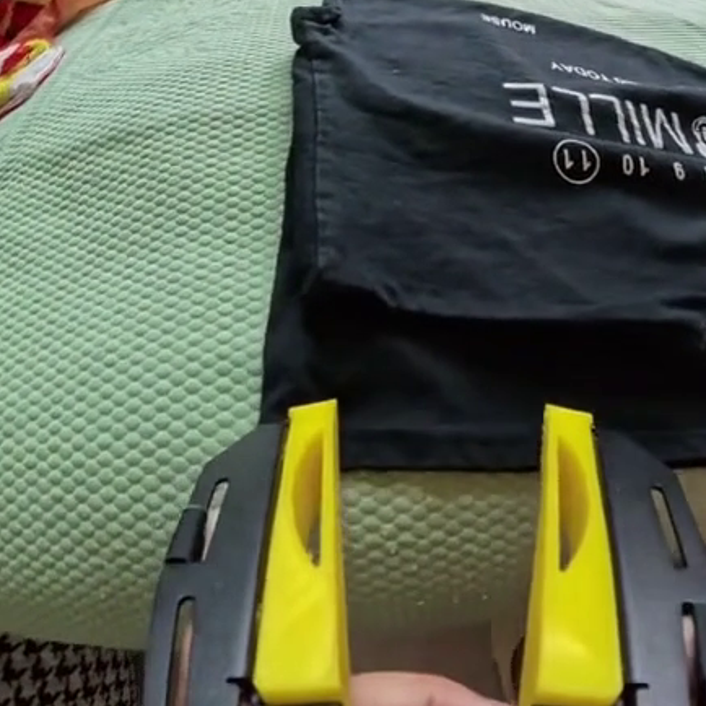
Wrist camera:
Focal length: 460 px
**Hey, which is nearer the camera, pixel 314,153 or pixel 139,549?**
It looks like pixel 139,549 is nearer.

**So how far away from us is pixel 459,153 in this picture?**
Looks like 0.218 m.

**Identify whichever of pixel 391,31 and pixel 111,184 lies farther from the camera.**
Looks like pixel 391,31.

